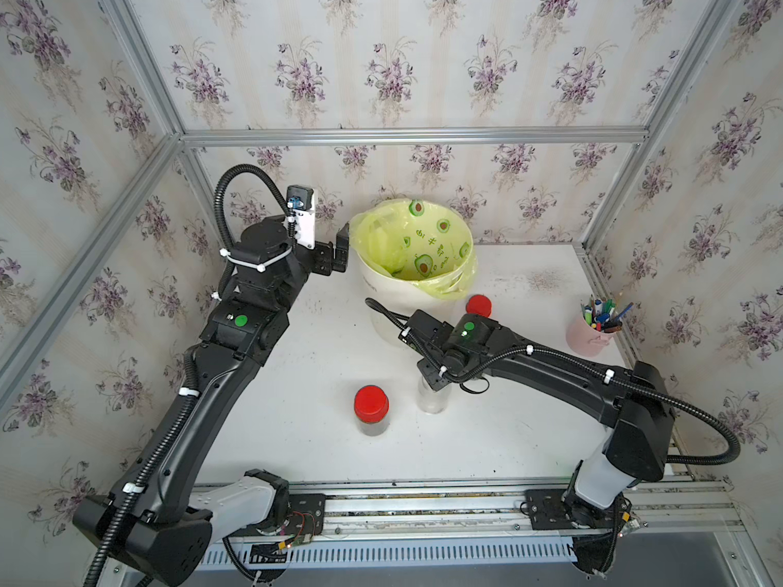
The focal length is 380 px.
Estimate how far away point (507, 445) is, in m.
0.836
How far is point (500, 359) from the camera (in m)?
0.516
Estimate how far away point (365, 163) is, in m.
1.062
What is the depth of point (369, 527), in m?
0.736
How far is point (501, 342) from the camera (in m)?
0.535
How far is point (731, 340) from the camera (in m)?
0.775
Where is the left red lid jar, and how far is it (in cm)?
(371, 403), 77.2 cm
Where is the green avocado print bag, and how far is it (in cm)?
(430, 246), 95.7 cm
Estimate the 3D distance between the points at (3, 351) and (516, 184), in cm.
115.0
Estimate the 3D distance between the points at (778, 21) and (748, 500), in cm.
90.9
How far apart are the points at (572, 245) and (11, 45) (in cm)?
137.4
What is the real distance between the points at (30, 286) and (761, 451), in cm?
130.4
